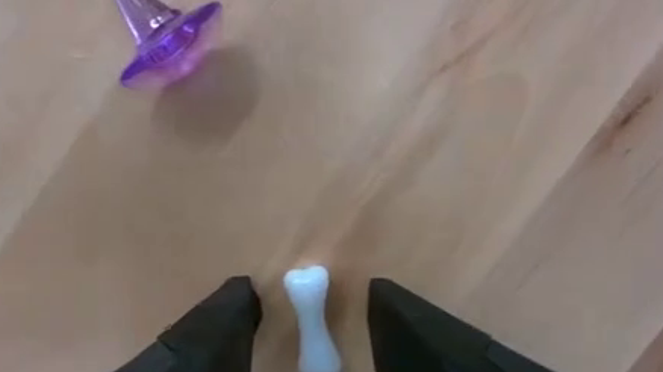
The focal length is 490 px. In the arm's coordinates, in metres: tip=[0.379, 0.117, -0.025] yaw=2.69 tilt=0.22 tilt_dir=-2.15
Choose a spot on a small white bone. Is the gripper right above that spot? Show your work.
Small white bone: pixel (311, 319)
Going straight down, the gripper lands at: (316, 304)
Error right in the picture ~ -0.004 m
Error up in the picture ~ 0.003 m
Picture right, in the arm's axes = (cos(yaw), sin(yaw)) = (cos(2.69), sin(2.69)) = (-0.900, 0.436)
Picture up, in the arm's axes = (-sin(yaw), cos(yaw)) = (-0.436, -0.900)
Move = error right * picture right + error up * picture up = -0.004 * (-0.900, 0.436) + 0.003 * (-0.436, -0.900) = (0.002, -0.004) m
Target = tip + move = (0.379, 0.117) + (0.002, -0.004) = (0.381, 0.113) m
Length of the move = sqrt(0.002**2 + (-0.004)**2) = 0.004 m
Lined up (within 0.02 m)? 0.004 < 0.02, so yes
